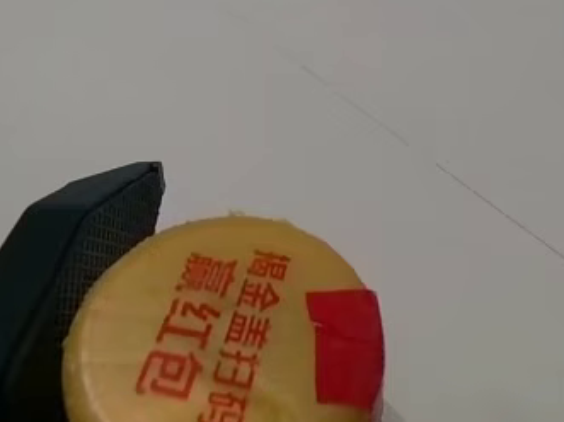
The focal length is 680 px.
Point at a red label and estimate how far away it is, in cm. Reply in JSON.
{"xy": [345, 315], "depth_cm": 6.8}
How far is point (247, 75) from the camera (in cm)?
38.8
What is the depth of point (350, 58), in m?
0.403
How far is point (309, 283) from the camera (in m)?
0.070
